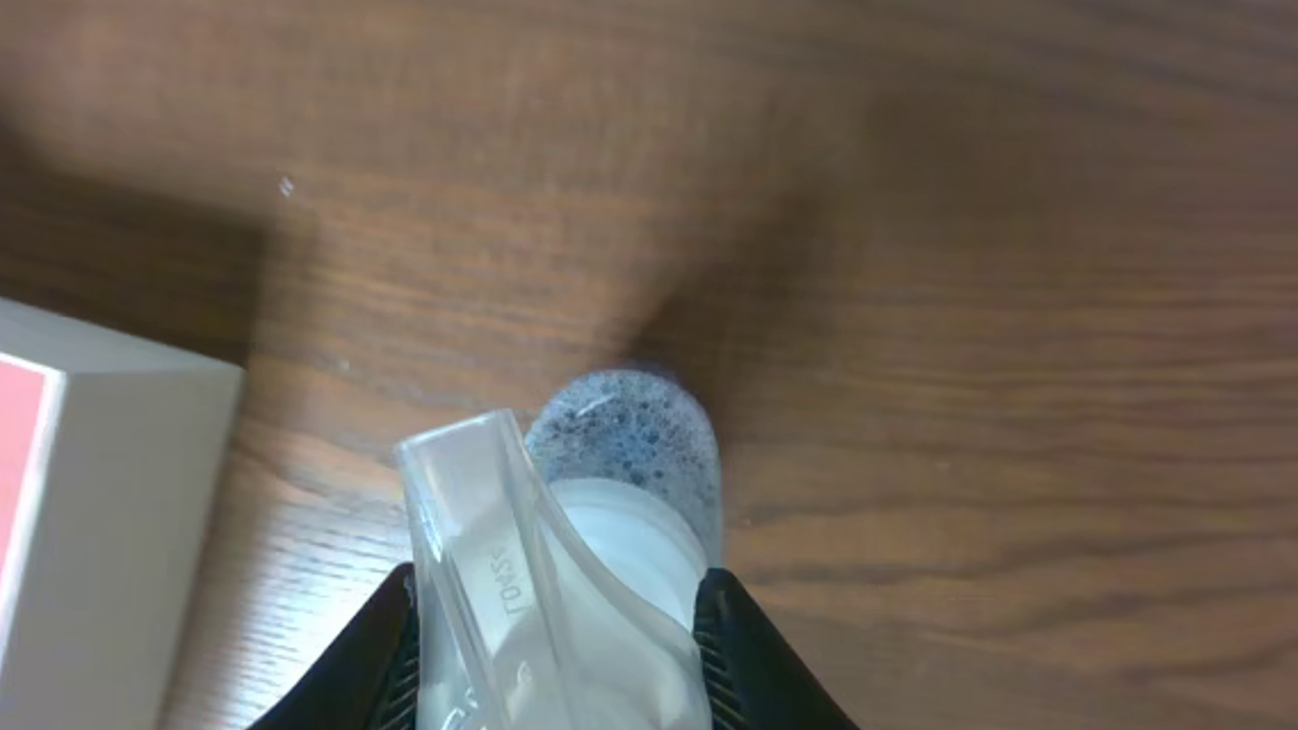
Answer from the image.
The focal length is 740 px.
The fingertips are 176mm off the work surface.
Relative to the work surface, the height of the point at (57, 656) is 72mm.
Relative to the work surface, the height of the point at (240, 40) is 0mm.
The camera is 270mm above the work surface.
